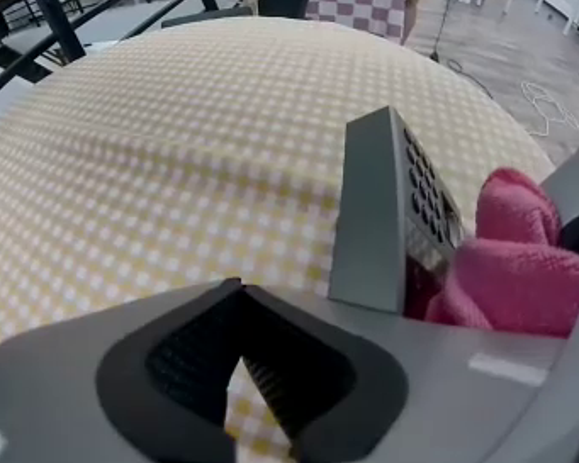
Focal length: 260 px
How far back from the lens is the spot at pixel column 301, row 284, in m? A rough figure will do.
Maybe 0.22 metres.
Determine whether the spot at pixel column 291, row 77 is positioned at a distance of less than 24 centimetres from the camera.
Nope.
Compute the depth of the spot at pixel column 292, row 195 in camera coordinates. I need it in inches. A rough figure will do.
Roughly 10 inches from the viewpoint.
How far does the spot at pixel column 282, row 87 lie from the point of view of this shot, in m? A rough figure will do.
It's roughly 0.33 metres from the lens.
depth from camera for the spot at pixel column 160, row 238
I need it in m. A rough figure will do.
Roughly 0.23 metres.
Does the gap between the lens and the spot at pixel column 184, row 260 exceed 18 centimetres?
Yep.
